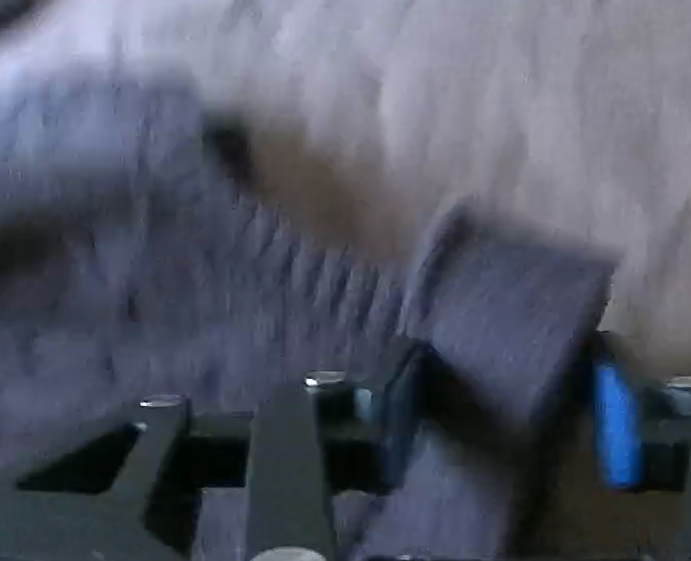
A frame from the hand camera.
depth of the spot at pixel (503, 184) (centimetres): 21.3
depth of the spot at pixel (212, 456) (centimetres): 9.3
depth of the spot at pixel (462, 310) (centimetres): 13.5
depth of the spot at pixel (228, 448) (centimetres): 9.3
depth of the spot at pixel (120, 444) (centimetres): 9.1
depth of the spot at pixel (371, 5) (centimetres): 30.1
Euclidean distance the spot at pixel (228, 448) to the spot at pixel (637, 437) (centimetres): 5.2
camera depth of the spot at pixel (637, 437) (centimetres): 8.9
